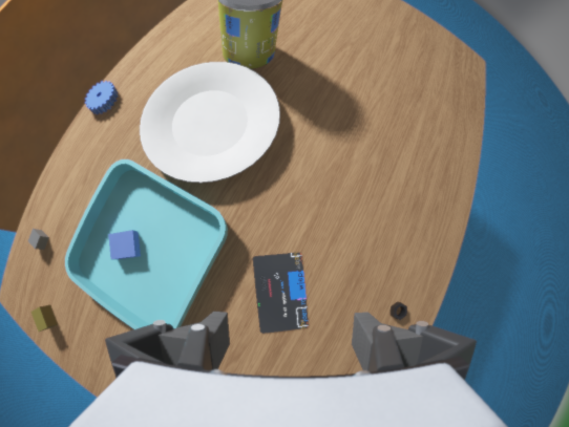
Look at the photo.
(1) So which is further, the card at pixel [280, 292] or the spot at [451, 66]?
Solution: the spot at [451, 66]
(2) Camera-to-plate at pixel [209, 122] range, in centimetres?
Solution: approximately 29.1 centimetres
(3) Nearer to camera: the nut at pixel [395, 308], or the can at pixel [249, 21]?
Solution: the can
